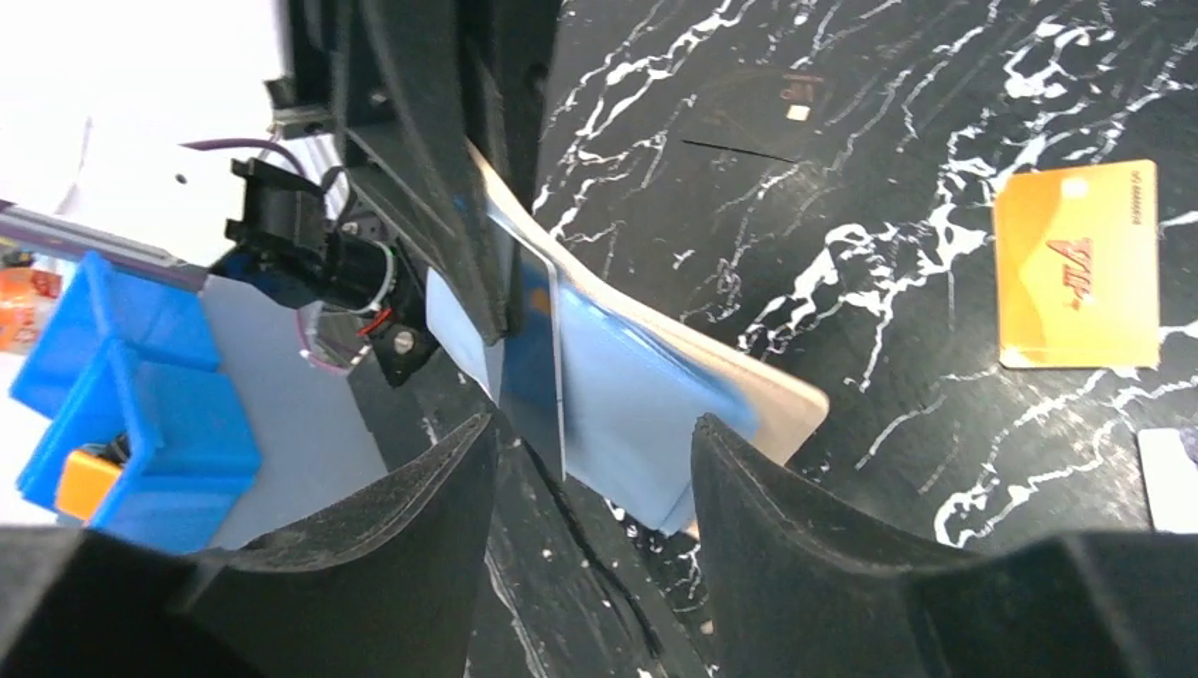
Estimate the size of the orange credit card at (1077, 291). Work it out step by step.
Real size ≈ 9.1 cm
Edge pixels: (1075, 168), (1079, 366)
Size in the image = √((1079 − 1075)² + (366 − 168)²) = 198 px
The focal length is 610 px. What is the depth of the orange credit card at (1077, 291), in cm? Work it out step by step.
Depth = focal length × real size ÷ size in the image = 610 × 9.1 ÷ 198 = 28.0 cm
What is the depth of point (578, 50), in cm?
47.5
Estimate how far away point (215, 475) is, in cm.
55.4
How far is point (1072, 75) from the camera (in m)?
0.29
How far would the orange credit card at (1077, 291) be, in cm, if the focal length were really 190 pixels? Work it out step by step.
Depth = focal length × real size ÷ size in the image = 190 × 9.1 ÷ 198 = 8.7 cm
